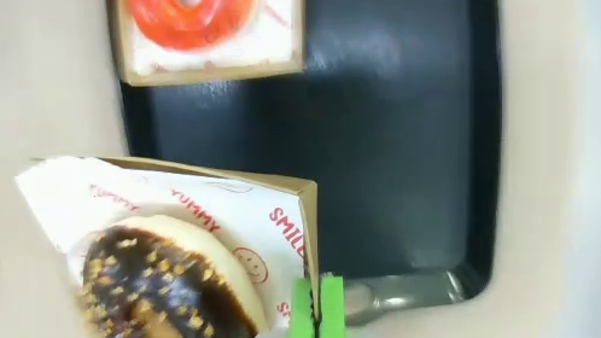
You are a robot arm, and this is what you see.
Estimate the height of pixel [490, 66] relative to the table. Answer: ~2.3 cm
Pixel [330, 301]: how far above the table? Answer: ~22.1 cm
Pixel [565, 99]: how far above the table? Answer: ~0.0 cm
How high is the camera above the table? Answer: ~33.5 cm
